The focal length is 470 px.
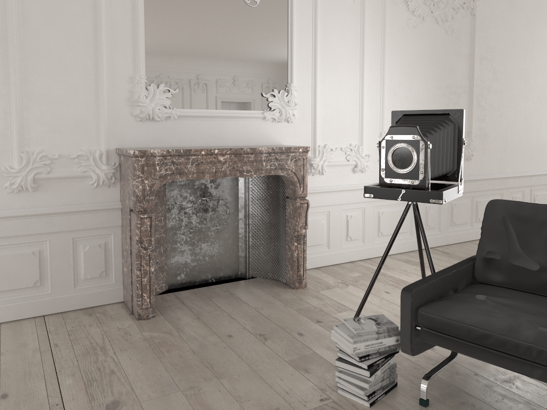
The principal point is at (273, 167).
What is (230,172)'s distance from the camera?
12.1 feet

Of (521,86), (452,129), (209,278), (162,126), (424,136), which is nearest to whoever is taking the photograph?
(424,136)

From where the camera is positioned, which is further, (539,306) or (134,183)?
(134,183)

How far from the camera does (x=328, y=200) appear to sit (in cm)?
474

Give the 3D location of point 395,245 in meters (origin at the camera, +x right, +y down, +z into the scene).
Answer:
(1.36, 0.87, 5.24)

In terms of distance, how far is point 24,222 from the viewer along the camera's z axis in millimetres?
3402

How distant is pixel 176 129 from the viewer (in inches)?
155

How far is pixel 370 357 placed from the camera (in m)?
2.40

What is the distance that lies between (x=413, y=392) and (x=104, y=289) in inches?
95.1

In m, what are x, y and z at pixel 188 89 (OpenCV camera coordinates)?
(-0.72, -0.65, 3.97)

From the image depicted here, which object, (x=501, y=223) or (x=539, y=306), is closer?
(x=539, y=306)

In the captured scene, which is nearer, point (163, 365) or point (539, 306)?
point (539, 306)

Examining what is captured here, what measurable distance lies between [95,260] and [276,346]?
1.60 m

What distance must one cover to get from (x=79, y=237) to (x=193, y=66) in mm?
1644

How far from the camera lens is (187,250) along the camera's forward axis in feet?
13.7

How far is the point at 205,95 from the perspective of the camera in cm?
405

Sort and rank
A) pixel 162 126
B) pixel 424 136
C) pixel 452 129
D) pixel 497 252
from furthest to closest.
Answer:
pixel 162 126, pixel 452 129, pixel 424 136, pixel 497 252

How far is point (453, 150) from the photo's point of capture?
3223 mm

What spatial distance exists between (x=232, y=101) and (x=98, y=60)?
3.81 feet

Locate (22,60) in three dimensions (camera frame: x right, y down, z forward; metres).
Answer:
(-1.78, -0.76, 3.35)

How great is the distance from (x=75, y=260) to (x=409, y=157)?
2.57 meters

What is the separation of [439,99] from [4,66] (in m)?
4.37

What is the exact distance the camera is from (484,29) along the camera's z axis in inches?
227
